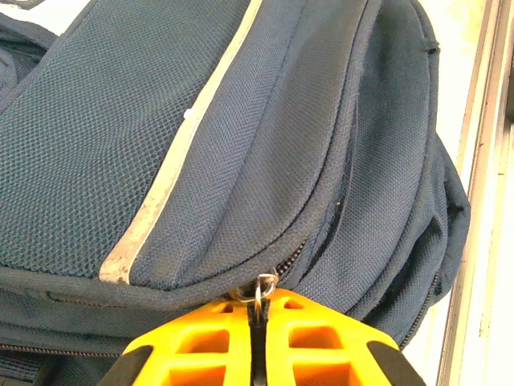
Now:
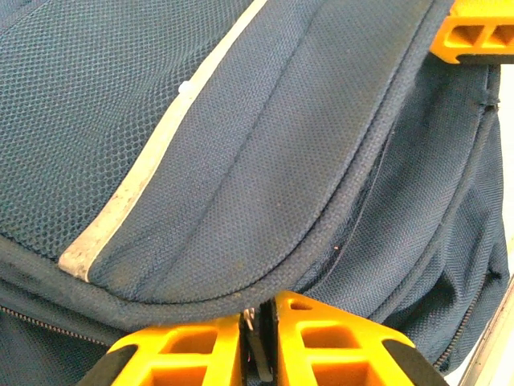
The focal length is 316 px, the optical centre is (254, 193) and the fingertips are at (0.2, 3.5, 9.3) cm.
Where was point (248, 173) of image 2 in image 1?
[259, 166]
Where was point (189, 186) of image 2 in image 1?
[212, 183]
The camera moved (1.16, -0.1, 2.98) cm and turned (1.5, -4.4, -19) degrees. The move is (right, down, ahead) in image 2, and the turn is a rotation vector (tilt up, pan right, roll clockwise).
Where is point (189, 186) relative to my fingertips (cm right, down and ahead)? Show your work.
Match in image 1: (212, 183)
Lens distortion: small
With the camera's turn undone = (212, 183) rotated by (-1.5, 4.4, 19) degrees = (240, 182)
Parallax in x = 240 − 189 = 51 px
Pixels from centre = 240 − 254 = -14 px
Depth = (focal length × move right − pixels from centre × move ahead) / parallax = (316 × 1.16 − (-14) × 2.98) / 51 = (366.56 − (-41.72)) / 51 = 408.28 / 51 = 8.0 cm
Right of the camera = (x − centre x) × depth / focal length = (189 − 254) × 8.0 / 316 = -1.6 cm
Down from the camera = (y − centre y) × depth / focal length = (186 − 193) × 8.0 / 316 = -0.2 cm
Offset = (right, down, depth) − fingertips = (-1.6, -0.2, 8.0) − (0.2, 3.5, 9.3) = (-1.8, -3.7, -1.3) cm
If I closed now, would that point be between the fingertips? no
